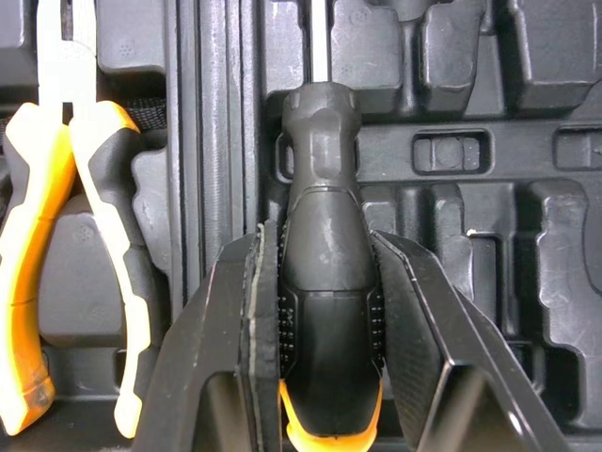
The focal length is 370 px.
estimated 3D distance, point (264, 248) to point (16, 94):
0.104 m.
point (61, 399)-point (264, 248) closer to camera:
Point (264, 248).
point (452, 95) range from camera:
0.104 m.
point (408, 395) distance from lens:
0.066 m.
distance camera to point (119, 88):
0.111 m.
